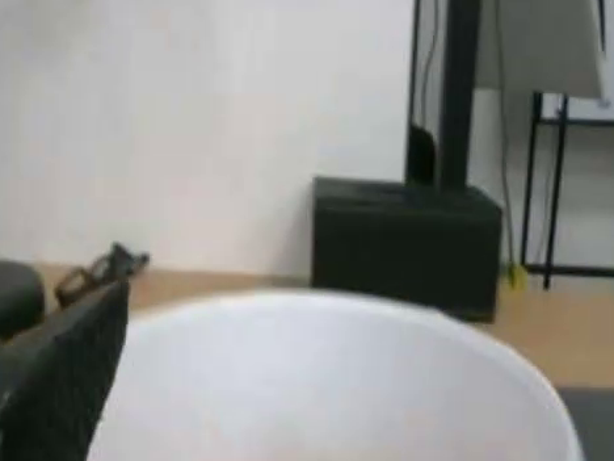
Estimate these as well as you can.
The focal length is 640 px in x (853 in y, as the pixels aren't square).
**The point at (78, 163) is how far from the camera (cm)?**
approx. 75.8 cm

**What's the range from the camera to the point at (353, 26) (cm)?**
approx. 73.7 cm

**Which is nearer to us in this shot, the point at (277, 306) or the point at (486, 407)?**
the point at (486, 407)

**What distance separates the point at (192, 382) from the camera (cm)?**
approx. 35.2 cm

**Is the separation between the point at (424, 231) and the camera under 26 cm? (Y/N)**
N

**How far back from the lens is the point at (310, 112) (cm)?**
approx. 75.0 cm

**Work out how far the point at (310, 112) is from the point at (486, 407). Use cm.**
approx. 47.2 cm

